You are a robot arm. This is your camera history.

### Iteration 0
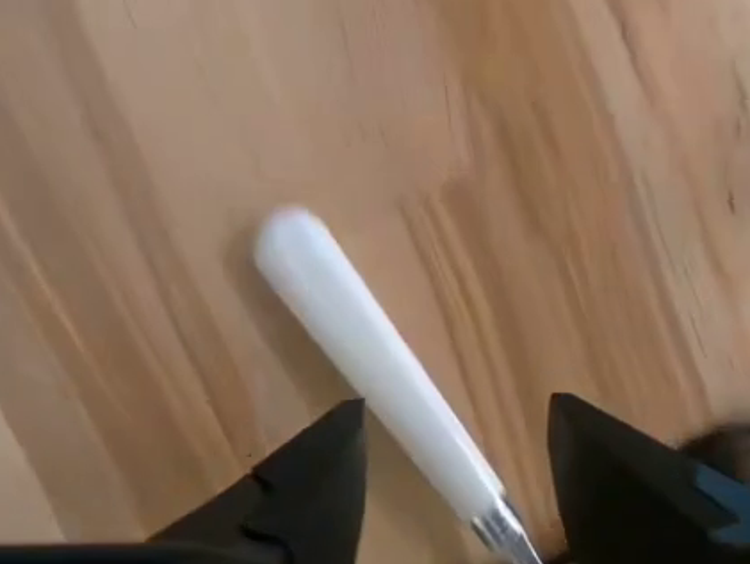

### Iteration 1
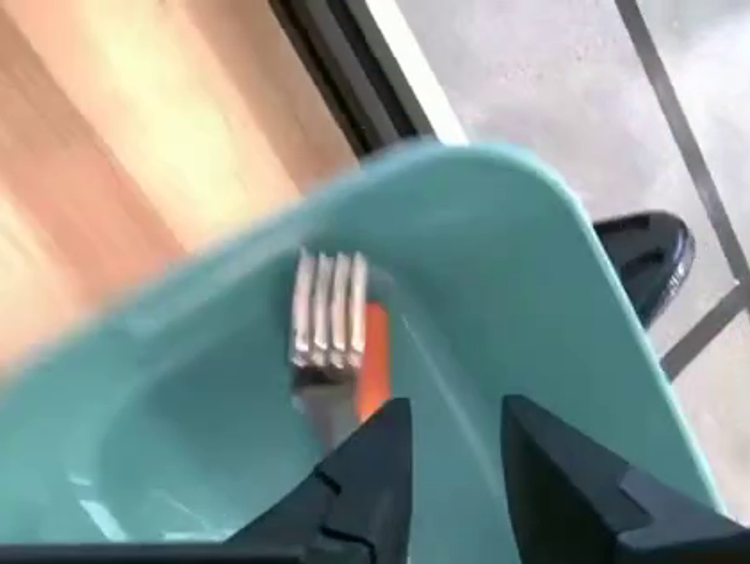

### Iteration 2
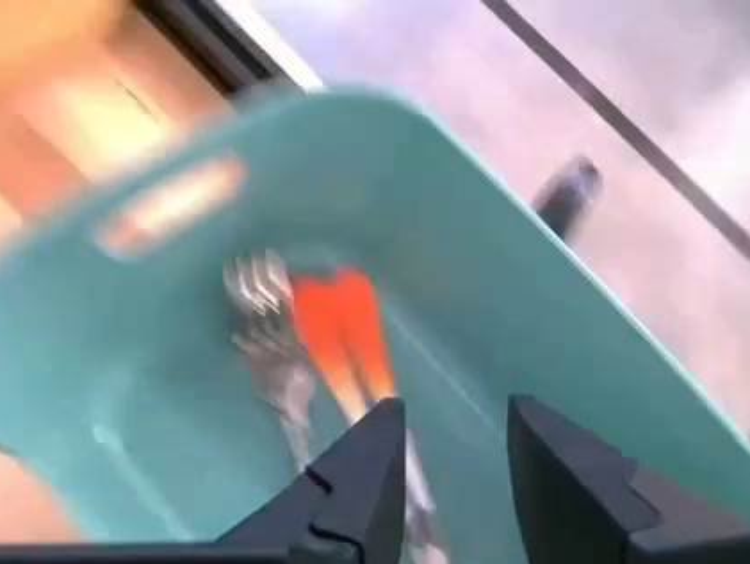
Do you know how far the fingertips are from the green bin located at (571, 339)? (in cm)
9.3cm

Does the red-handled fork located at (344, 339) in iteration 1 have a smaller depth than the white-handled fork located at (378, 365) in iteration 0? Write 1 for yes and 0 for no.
0

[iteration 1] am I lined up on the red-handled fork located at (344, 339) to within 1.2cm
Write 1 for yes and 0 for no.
0

